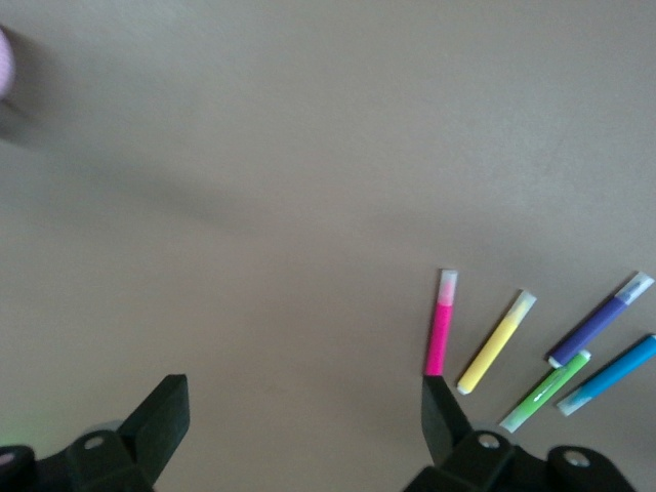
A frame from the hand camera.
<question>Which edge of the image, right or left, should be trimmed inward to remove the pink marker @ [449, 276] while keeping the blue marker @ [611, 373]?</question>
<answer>left</answer>
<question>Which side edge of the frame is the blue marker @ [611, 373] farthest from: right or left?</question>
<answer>left</answer>
